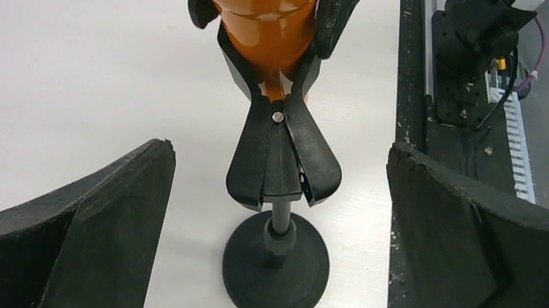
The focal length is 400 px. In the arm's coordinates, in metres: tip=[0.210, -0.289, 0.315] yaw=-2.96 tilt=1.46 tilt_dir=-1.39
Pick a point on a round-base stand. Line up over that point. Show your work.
Round-base stand: at (272, 295)
Where the gripper would land: (279, 149)
Error right in the picture ≈ -0.002 m
Error up in the picture ≈ -0.013 m
Picture right, in the arm's axes = (cos(yaw), sin(yaw)) = (cos(-2.96), sin(-2.96)) = (-0.984, -0.181)
Picture up, in the arm's axes = (-sin(yaw), cos(yaw)) = (0.181, -0.984)
Move = error right × picture right + error up × picture up = -0.002 × (-0.984, -0.181) + (-0.013) × (0.181, -0.984) = (0.000, 0.013) m
New position = tip + move = (0.210, -0.289) + (0.000, 0.013) = (0.210, -0.276) m
Distance to move = √(0.000² + 0.013²) = 0.013 m
Already lined up (within 0.02 m)? 0.013 < 0.02, so yes
